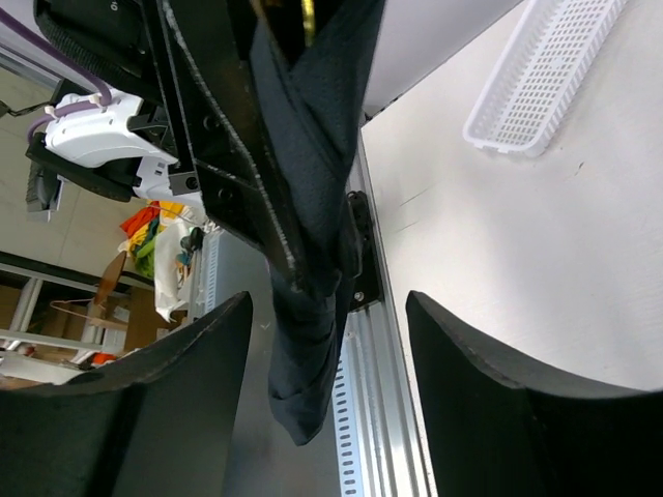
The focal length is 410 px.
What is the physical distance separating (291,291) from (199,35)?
0.090 meters

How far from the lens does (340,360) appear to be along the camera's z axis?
589 millimetres

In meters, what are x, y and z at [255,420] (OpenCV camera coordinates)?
(-0.130, 0.281, 0.676)

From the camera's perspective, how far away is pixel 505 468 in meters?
0.068

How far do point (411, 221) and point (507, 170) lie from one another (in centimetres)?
14.4

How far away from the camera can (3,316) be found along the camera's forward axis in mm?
2316

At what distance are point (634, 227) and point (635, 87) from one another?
0.160m

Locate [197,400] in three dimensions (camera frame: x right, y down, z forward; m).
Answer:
(-0.031, 0.033, 0.091)

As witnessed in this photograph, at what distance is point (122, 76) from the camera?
0.227m

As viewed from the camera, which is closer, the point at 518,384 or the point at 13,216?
the point at 518,384

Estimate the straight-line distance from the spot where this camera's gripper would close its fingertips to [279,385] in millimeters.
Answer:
49

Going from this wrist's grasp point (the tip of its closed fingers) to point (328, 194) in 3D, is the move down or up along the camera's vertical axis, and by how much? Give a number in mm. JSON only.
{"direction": "up", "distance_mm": 36}

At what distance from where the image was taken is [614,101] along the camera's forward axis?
437mm

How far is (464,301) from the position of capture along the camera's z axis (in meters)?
0.484

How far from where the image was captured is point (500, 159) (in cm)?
51.3

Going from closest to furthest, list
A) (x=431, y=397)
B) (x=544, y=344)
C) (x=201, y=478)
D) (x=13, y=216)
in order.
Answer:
(x=201, y=478) < (x=431, y=397) < (x=544, y=344) < (x=13, y=216)

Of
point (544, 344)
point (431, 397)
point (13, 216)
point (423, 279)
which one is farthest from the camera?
point (13, 216)

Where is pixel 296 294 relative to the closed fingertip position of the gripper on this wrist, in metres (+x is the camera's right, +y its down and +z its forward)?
(-0.011, -0.003, -0.008)

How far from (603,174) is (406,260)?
25.1 centimetres

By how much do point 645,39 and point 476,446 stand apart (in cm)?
54.5

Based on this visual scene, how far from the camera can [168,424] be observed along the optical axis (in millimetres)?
76

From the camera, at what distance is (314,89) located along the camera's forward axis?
0.114 metres

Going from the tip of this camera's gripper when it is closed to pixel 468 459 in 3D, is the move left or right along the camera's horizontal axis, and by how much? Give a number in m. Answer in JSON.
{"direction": "right", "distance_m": 0.030}

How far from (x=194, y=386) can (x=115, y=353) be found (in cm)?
270.0

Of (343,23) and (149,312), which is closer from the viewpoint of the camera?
(343,23)

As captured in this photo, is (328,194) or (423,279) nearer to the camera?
(328,194)

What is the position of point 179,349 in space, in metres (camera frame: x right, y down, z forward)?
(-0.035, 0.022, 0.091)
